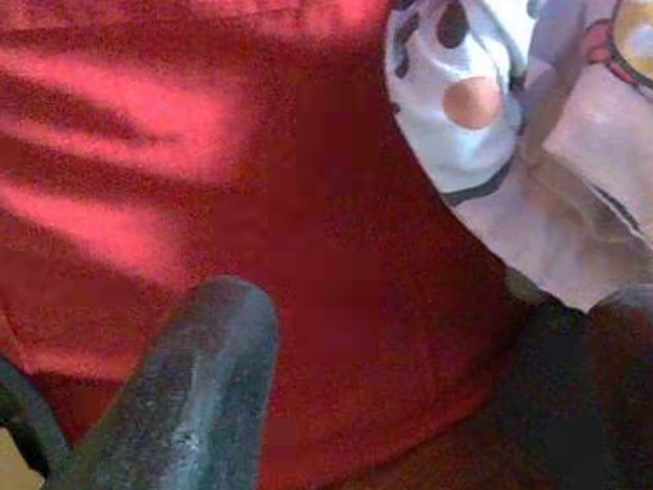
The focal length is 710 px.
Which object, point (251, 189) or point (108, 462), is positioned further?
point (251, 189)

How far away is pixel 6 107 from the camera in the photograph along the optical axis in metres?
0.255

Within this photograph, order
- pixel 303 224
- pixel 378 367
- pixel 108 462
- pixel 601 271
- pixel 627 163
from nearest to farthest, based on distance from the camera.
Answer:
1. pixel 108 462
2. pixel 627 163
3. pixel 601 271
4. pixel 303 224
5. pixel 378 367

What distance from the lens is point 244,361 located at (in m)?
0.082

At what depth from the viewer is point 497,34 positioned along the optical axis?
294 millimetres

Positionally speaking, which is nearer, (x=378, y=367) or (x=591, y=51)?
(x=591, y=51)

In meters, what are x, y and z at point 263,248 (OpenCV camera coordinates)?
(-0.033, 0.002, 0.375)

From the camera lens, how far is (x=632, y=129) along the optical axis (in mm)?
286

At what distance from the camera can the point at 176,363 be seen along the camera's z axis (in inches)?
2.94

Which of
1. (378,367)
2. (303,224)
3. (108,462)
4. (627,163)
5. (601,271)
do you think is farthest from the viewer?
(378,367)

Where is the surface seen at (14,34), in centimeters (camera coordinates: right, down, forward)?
(-9.9, -6.7, 23.4)

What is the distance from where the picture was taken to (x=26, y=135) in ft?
0.877

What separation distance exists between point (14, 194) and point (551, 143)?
0.224 metres

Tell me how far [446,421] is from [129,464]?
58.9 centimetres

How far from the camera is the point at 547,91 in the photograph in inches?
12.70

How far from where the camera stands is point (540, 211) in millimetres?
328

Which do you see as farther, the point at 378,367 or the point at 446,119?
the point at 378,367

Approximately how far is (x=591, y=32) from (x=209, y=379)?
28.5cm

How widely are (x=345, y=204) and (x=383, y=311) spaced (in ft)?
0.379

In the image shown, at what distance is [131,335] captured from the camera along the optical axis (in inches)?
14.66

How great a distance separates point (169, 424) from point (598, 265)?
0.300 m

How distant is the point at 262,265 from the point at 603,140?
0.187m

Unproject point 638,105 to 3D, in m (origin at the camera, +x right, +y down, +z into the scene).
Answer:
(0.129, -0.058, 0.283)
